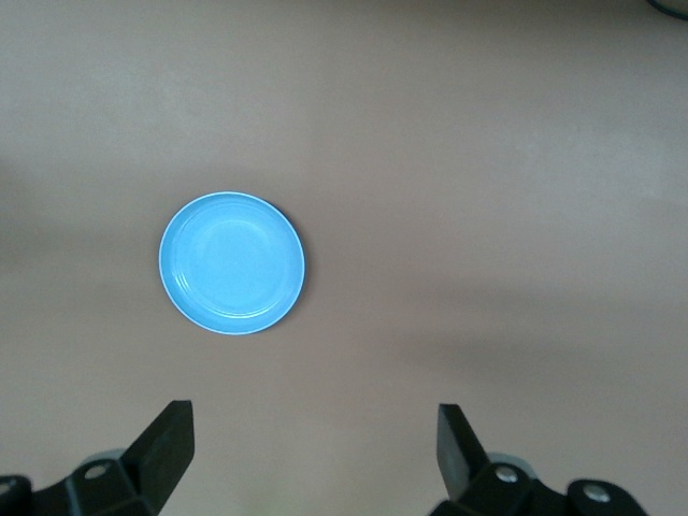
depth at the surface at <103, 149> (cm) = 56.0
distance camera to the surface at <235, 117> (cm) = 55.2
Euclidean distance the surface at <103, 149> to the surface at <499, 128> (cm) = 53.4
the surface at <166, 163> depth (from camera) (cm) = 56.3
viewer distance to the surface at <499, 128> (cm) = 55.2
